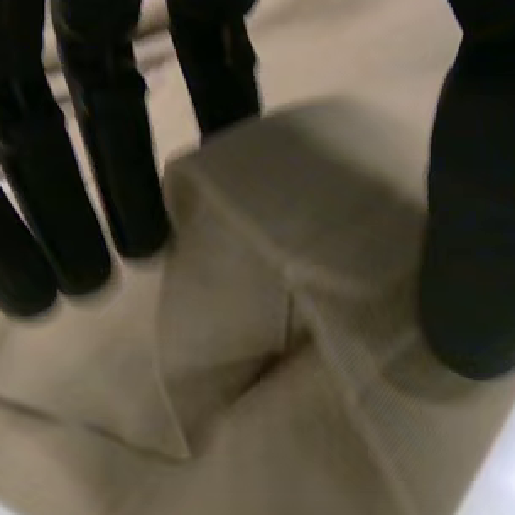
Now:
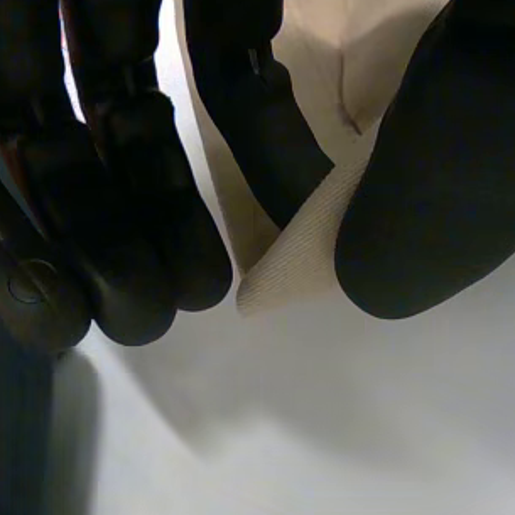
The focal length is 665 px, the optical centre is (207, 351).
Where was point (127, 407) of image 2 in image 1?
out of view
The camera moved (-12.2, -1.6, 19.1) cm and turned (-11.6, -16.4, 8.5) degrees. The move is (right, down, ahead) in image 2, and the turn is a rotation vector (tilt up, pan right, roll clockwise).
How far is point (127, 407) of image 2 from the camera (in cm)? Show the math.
Match in image 1: out of view, so can't triangulate
Depth by eye ≈ 18.2 cm
